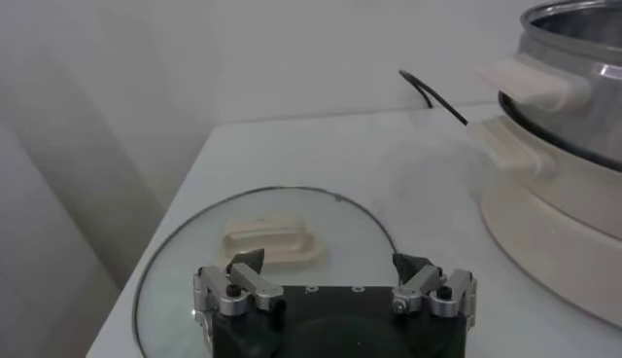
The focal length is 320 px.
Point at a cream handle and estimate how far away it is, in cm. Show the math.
Position in the image: (272, 243)
Opposite edges: (221, 243), (319, 237)
Apparent size = √((319 − 221)² + (243 − 237)²) = 98 px
True size ≈ 10.4 cm
Depth = focal length × true size ÷ apparent size = 320 × 10.4 ÷ 98 = 34.0 cm
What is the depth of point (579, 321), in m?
0.289
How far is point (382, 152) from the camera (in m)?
0.543
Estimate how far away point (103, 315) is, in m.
0.697
